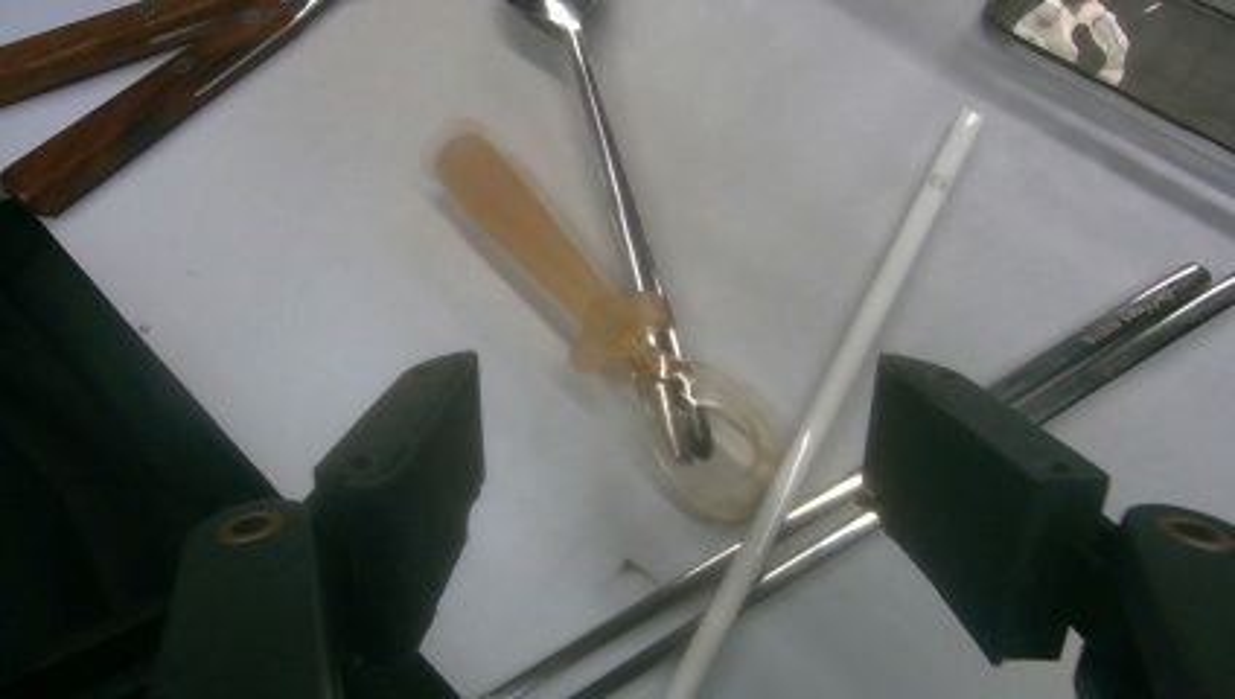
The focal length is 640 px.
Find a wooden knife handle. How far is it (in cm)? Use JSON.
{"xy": [91, 149], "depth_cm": 18.6}
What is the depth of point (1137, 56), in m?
0.17
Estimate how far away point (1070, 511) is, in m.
0.07
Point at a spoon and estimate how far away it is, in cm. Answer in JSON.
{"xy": [717, 484], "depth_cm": 15.2}
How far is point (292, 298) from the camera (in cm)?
17.6
